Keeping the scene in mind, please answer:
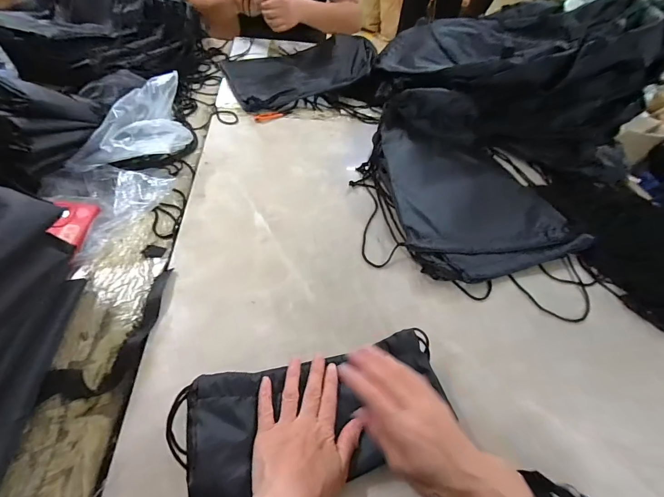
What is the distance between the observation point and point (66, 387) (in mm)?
381

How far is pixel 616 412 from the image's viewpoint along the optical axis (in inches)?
17.22

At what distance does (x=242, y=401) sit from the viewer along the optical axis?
36.8cm

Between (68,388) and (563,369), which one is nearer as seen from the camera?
(68,388)

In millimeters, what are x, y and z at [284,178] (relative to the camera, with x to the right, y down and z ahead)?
(-90, -133, 649)

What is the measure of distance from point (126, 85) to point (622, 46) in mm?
910

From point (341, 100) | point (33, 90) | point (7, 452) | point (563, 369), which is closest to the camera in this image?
point (7, 452)

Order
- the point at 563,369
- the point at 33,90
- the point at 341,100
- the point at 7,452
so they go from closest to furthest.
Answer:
the point at 7,452 < the point at 563,369 < the point at 33,90 < the point at 341,100

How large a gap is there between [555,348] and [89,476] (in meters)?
0.584

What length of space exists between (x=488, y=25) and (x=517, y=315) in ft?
2.401

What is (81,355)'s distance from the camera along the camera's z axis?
41.8cm

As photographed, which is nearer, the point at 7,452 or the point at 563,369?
the point at 7,452

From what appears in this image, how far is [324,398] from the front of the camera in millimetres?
384

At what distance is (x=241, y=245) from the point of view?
1.742ft

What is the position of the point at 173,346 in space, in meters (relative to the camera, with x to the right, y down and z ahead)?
(-0.196, 0.121, 0.421)

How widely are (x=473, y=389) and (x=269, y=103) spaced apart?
0.700 m

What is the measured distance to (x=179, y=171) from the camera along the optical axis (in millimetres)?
646

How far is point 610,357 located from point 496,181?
13.47 inches

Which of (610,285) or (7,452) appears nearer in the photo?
(7,452)

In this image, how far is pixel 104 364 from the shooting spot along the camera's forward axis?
40.8 centimetres

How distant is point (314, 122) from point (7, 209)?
0.584 meters

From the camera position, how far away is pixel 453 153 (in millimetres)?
717

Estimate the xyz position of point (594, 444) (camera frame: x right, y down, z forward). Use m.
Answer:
(0.317, 0.236, 0.410)
